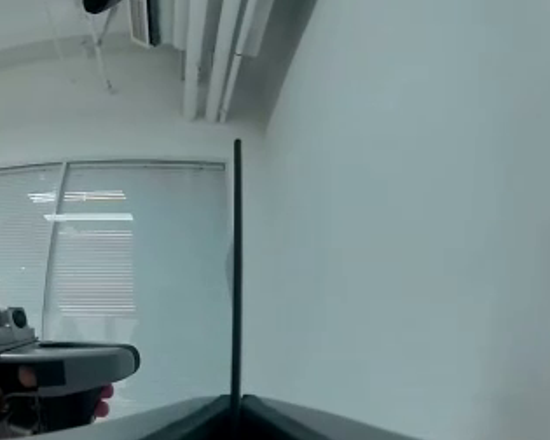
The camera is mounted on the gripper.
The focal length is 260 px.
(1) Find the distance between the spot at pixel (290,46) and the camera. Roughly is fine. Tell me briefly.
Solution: Roughly 63 inches from the viewpoint.
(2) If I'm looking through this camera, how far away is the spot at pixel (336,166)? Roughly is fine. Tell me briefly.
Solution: The depth is 42 inches.
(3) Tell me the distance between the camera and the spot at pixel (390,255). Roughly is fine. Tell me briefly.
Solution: Close to 29 inches.
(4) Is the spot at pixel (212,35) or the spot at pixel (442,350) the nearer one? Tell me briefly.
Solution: The spot at pixel (442,350) is closer.
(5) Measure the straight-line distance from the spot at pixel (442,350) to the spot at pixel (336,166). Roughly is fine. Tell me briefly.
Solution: Looks like 29 inches.
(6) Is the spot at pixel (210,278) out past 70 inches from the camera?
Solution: No
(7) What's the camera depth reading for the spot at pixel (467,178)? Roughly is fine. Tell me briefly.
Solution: 21 inches.
